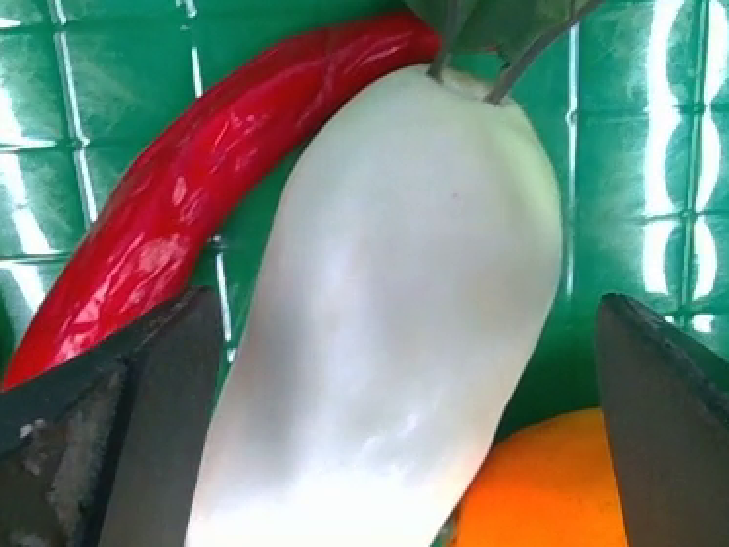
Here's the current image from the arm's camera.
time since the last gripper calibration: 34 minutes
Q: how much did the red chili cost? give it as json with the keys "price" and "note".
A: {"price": null, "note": "can't tell the price from the photo"}
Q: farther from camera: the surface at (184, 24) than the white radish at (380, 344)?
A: Yes.
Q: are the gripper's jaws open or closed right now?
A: open, spread apart
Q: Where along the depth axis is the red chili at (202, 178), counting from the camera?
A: 16.1 cm.
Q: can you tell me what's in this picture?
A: a white radish with a leafy top and a shiny red chili lie on a green gridded surface, with part of an orange rounded object at the lower right and dark gripper jaws at the sides.
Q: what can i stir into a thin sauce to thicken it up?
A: a cornstarch and water slurry
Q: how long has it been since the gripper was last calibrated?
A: it's been 34 minutes since the last calibration.
